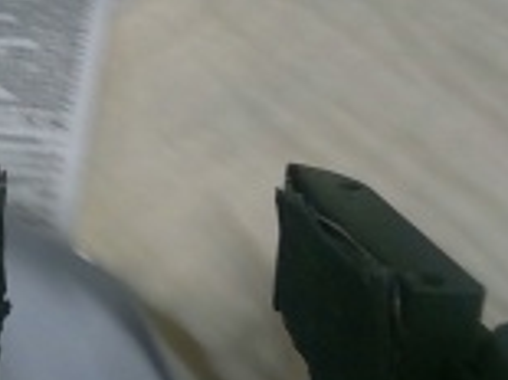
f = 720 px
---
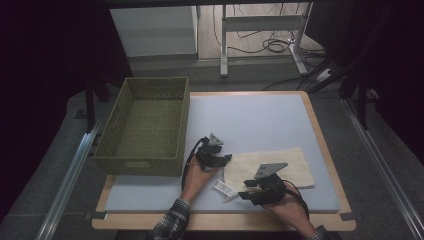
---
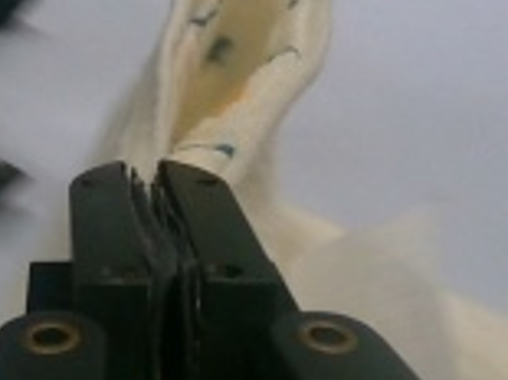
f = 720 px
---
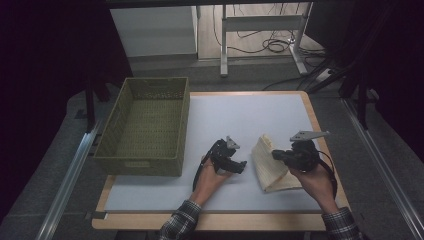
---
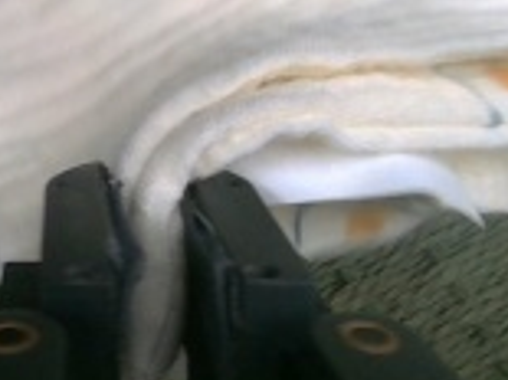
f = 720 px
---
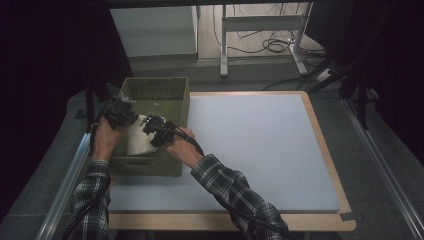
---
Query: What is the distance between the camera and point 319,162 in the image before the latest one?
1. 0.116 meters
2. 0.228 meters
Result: 1
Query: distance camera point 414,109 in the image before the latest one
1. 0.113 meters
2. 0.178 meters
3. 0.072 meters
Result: 1
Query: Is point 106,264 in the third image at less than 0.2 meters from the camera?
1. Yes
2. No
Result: 1
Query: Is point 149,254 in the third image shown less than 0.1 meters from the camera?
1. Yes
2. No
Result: 1
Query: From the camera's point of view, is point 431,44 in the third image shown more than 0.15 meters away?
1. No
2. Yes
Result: 2
